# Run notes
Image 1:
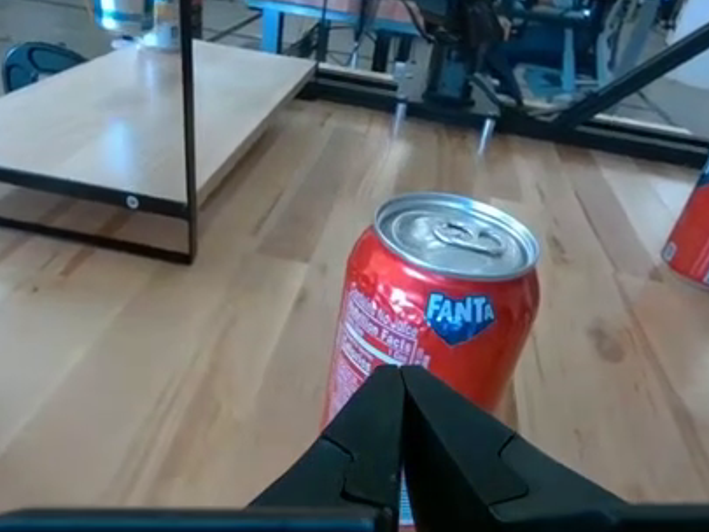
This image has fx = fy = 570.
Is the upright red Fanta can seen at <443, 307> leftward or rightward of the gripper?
right

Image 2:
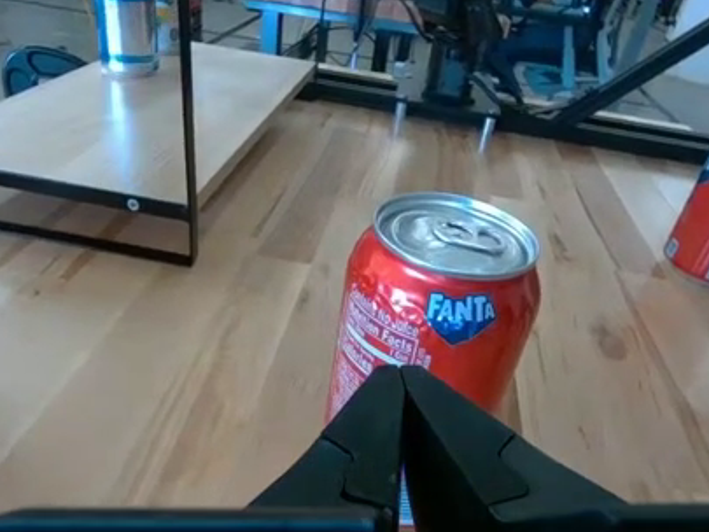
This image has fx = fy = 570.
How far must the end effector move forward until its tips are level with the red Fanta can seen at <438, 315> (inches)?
2.3

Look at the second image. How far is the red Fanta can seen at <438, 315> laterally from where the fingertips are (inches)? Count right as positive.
0.6

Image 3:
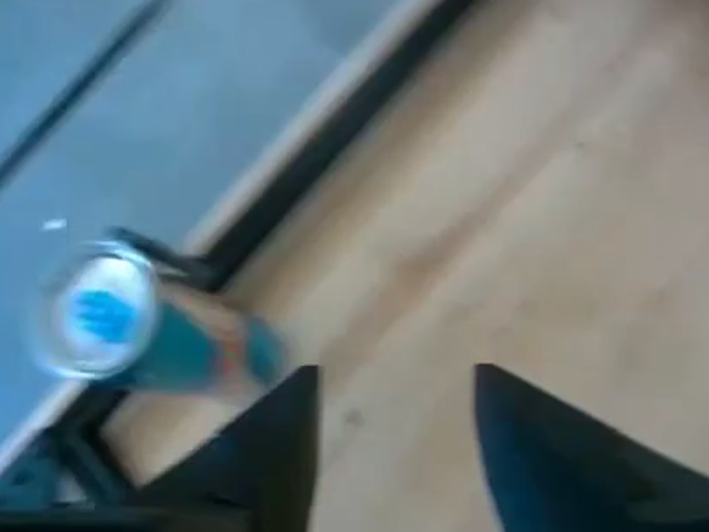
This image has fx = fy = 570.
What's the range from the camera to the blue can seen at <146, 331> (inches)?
8.0

